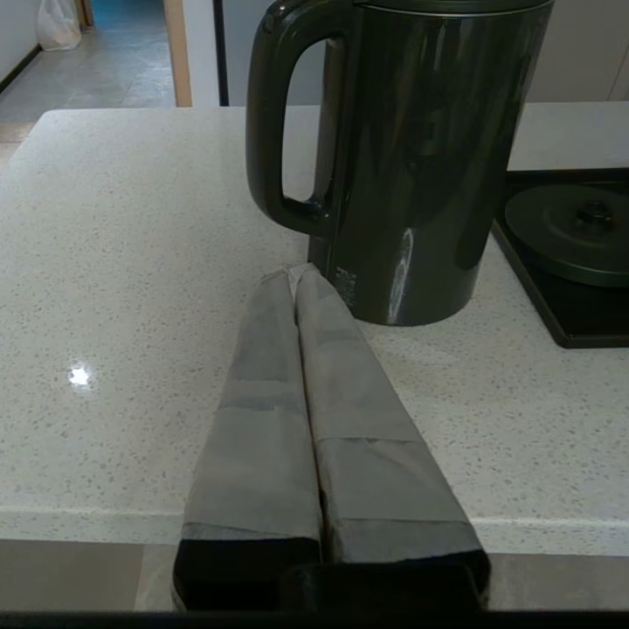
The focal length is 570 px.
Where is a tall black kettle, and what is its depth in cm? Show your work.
Location: (424, 157)
Endpoints: (247, 104), (505, 172)
Size in the image = √((505 - 247)² + (172 - 104)²) = 267 px
True size ≈ 17.6 cm
Distance = focal length · true size / size in the image = 570 · 17.6 / 267 = 37.6 cm
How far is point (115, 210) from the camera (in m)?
0.61
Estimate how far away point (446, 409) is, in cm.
39.1
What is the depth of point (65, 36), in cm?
438.5
